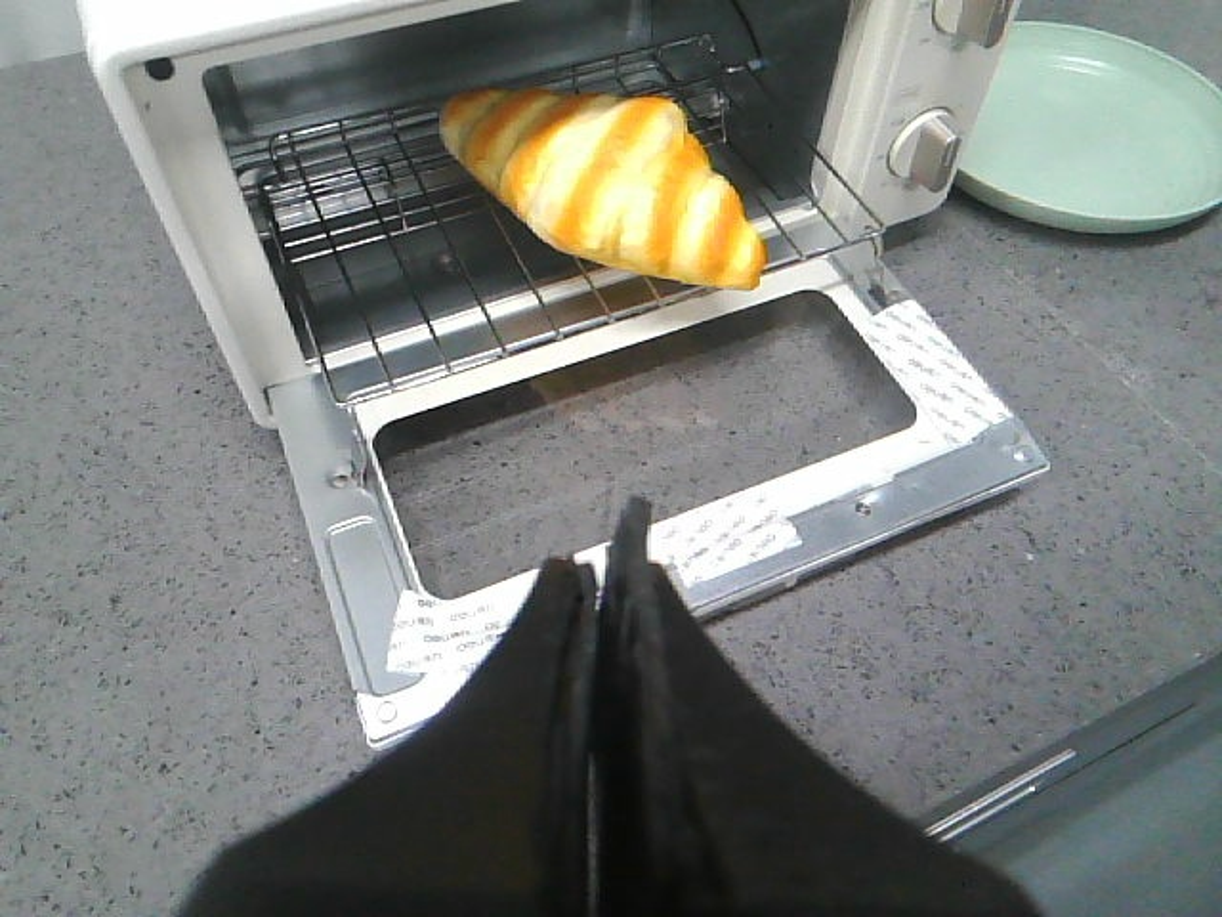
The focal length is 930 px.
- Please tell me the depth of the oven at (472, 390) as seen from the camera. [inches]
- Looks like 15.8 inches.
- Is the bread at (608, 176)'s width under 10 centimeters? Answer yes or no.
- yes
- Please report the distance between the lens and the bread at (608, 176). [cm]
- 36.6 centimeters or so.
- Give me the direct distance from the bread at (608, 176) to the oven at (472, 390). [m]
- I'd say 0.107 meters.
